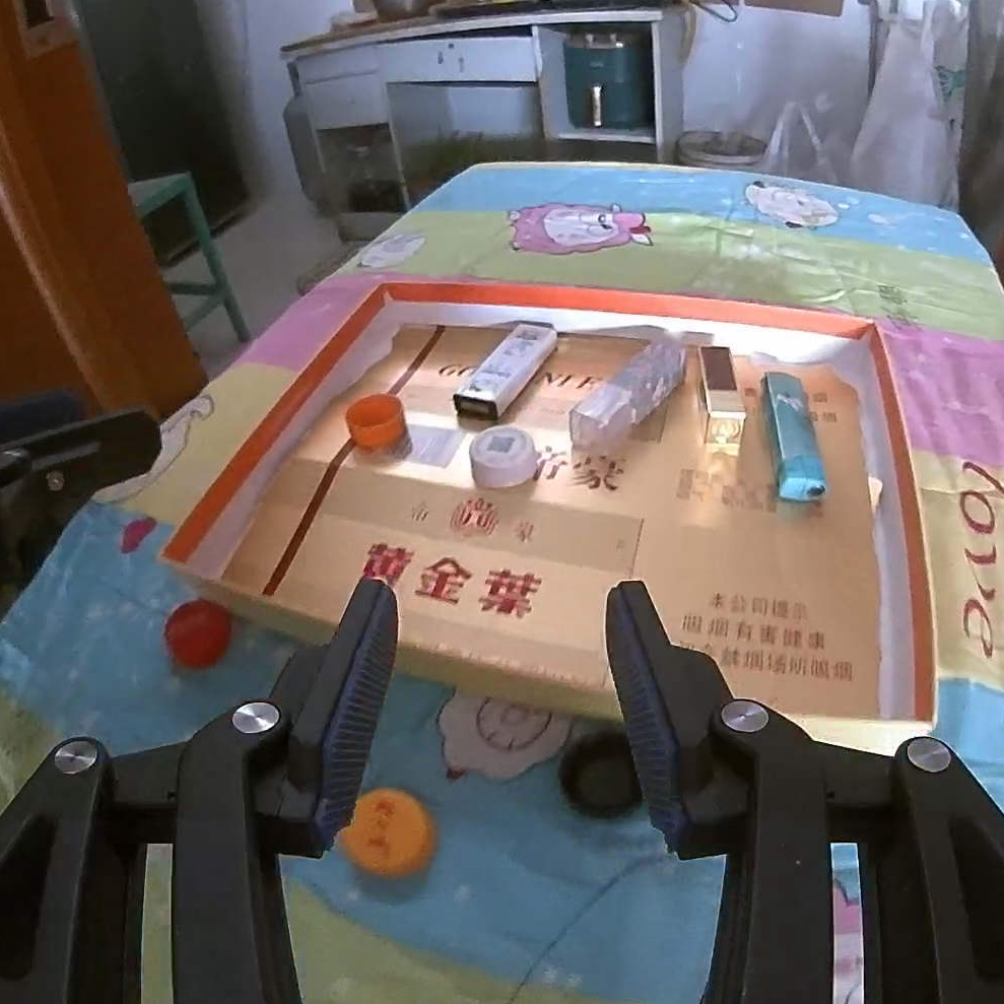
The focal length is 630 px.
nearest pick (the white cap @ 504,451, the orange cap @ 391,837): orange cap
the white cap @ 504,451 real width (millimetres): 29
